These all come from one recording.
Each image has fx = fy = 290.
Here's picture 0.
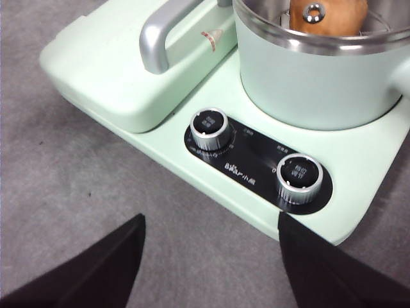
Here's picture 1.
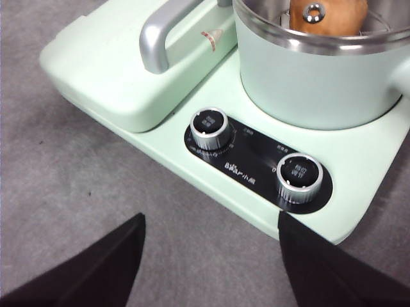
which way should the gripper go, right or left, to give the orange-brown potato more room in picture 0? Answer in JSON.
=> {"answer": "left"}
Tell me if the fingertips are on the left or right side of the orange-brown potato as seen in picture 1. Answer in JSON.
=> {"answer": "left"}
